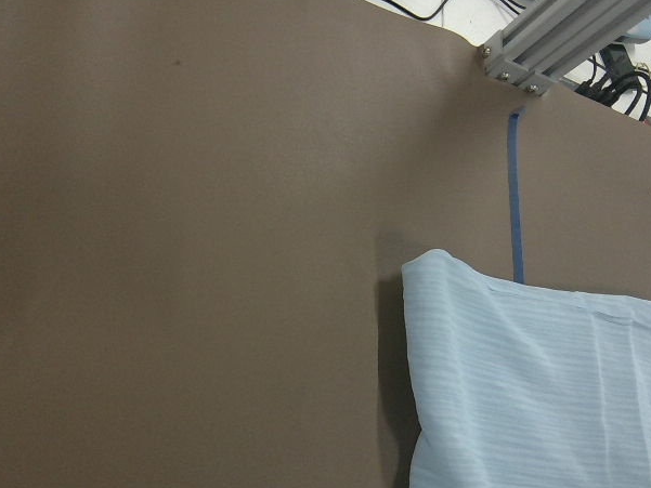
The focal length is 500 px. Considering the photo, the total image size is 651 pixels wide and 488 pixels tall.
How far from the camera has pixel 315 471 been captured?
28.2 centimetres

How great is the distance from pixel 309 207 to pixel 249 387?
121 millimetres

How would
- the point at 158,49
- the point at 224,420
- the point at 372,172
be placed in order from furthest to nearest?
the point at 372,172, the point at 158,49, the point at 224,420

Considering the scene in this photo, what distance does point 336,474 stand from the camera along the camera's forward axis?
0.938 feet

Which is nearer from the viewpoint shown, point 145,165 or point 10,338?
point 10,338

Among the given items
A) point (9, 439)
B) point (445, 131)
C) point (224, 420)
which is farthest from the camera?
point (445, 131)

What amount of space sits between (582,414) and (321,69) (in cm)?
31.7

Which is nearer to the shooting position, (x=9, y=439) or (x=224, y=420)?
(x=9, y=439)

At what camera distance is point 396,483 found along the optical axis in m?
0.300

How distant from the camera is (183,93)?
0.318m

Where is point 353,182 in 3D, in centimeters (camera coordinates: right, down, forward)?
(2.0, -4.3, 35.2)

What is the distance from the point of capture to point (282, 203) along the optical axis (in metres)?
0.324

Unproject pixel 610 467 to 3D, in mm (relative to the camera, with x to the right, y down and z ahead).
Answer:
(207, 163, 365)

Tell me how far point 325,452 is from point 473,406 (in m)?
0.107

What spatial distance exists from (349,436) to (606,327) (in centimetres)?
24.3

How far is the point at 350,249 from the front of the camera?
335 mm

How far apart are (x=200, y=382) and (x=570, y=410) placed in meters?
0.265

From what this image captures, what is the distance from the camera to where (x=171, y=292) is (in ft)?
0.913

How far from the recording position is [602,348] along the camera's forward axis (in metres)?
0.400

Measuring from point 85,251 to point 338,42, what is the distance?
0.241 m

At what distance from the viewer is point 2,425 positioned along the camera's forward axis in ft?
0.750

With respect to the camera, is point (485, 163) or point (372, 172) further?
point (485, 163)

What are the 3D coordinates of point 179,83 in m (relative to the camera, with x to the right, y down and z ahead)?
(-0.092, -0.101, 0.319)
